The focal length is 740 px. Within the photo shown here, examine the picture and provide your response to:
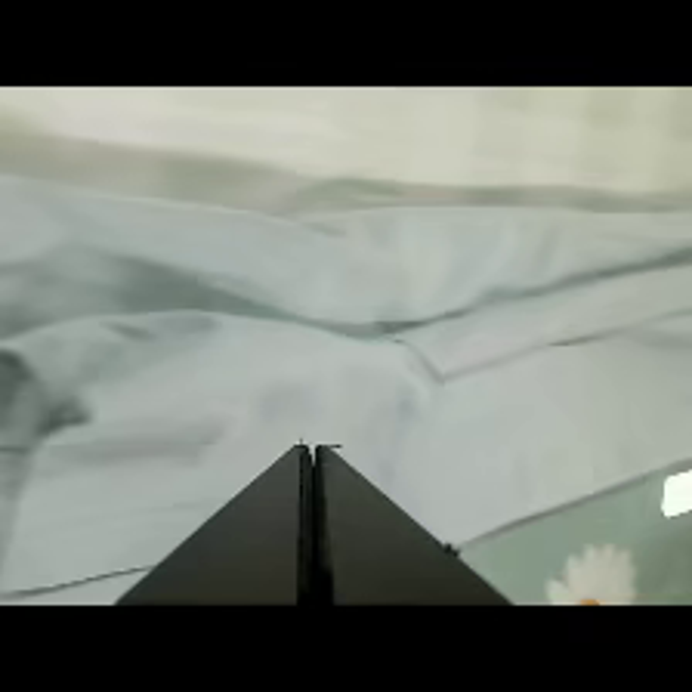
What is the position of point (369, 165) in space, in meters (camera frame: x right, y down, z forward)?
(0.021, -0.086, 0.332)

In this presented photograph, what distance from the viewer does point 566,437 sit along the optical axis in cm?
44.4

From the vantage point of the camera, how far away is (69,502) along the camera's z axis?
281 millimetres

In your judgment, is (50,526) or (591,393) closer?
(50,526)

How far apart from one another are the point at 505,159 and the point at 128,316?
0.211 m

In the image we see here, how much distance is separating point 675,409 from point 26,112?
1.442ft

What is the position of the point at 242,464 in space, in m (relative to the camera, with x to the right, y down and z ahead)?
(-0.035, 0.046, 0.322)

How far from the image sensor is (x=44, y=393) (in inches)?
10.58

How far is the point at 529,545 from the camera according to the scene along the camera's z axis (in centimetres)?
44.3

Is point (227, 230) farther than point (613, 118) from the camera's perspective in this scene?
No

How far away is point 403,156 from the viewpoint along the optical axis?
0.342 meters

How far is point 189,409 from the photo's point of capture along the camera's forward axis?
0.994 feet

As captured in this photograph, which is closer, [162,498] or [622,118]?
[162,498]

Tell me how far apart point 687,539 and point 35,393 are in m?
0.482

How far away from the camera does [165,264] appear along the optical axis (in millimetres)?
286

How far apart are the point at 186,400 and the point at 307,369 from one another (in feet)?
0.192

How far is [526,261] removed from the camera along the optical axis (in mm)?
396

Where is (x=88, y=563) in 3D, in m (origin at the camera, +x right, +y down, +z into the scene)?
(-0.092, 0.080, 0.290)

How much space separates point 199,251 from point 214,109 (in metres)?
0.055

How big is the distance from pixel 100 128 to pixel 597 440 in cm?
34.5

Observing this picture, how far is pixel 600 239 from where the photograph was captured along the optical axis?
16.74 inches
